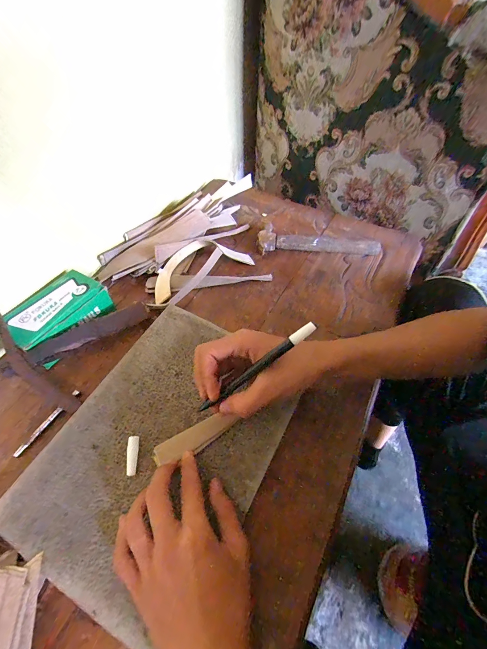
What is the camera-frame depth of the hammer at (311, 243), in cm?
51.9
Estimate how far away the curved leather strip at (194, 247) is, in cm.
47.4
